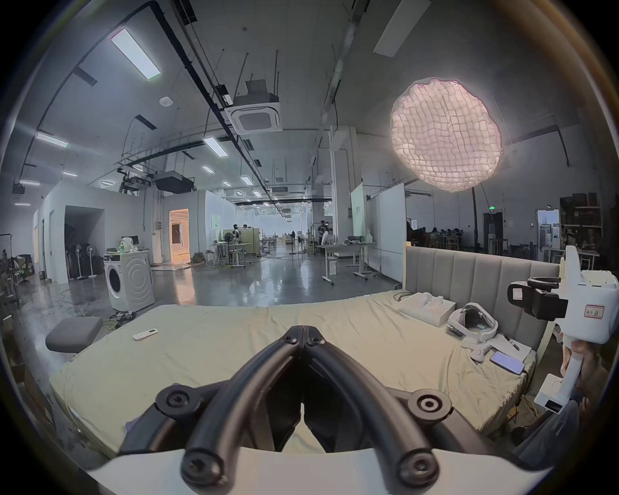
The distance from the camera to the spot at (280, 155) comes out to 7.37m.
In this image, the depth of the spot at (271, 175) is roughly 7.77m.
The distance from the camera to the spot at (197, 204) comes out to 6.22m.
